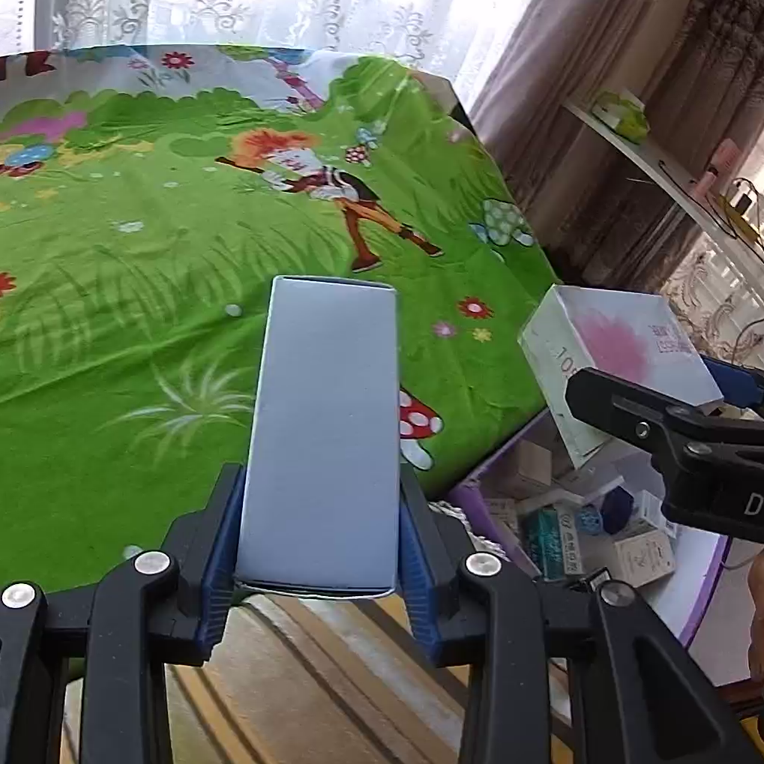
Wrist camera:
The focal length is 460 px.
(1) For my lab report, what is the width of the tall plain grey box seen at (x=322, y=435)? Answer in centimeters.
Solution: 3.5 cm.
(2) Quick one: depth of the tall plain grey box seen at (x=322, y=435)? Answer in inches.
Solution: 4.2 in.
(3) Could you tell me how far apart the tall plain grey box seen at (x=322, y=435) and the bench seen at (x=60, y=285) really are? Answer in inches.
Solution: 10.9 in.
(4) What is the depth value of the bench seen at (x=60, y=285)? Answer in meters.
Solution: 0.298 m.
